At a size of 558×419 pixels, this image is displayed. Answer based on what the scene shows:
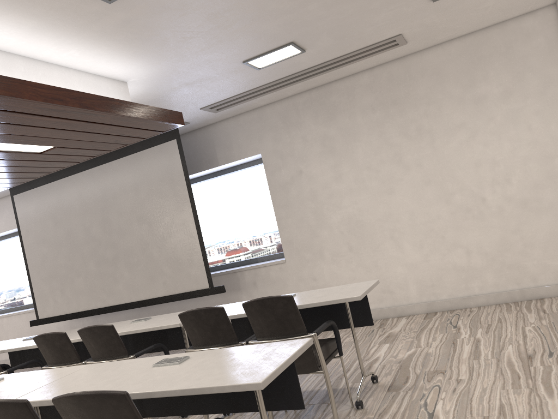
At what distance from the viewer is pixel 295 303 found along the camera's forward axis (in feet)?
9.99

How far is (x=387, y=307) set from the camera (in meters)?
5.78

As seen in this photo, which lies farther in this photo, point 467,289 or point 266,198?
point 266,198

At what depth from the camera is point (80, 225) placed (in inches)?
271

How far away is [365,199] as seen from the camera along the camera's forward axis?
5.81 m

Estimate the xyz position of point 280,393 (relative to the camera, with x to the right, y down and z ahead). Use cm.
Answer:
(1, 93, 247)

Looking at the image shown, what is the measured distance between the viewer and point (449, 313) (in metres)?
5.31

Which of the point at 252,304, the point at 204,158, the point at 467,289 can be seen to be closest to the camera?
the point at 252,304

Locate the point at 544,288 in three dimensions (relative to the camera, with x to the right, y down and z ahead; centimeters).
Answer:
(278, 82, 506)

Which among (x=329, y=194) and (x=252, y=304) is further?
(x=329, y=194)

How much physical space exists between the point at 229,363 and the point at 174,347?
251 cm

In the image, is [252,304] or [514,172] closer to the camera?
[252,304]

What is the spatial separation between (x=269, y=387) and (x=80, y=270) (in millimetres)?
5241

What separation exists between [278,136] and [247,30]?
244 centimetres

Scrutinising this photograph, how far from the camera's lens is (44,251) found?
7199 millimetres

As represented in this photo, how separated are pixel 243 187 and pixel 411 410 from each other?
4.37m

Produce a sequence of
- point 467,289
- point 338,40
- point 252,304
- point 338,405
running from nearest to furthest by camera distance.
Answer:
point 252,304
point 338,405
point 338,40
point 467,289

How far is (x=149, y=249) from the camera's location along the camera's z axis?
6.40 metres

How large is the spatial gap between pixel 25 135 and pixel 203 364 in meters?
2.46

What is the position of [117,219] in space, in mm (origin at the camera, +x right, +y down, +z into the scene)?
(-2203, 135, 6589)

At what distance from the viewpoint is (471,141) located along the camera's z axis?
5.29 m

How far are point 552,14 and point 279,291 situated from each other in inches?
172

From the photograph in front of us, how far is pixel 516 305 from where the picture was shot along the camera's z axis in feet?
16.6
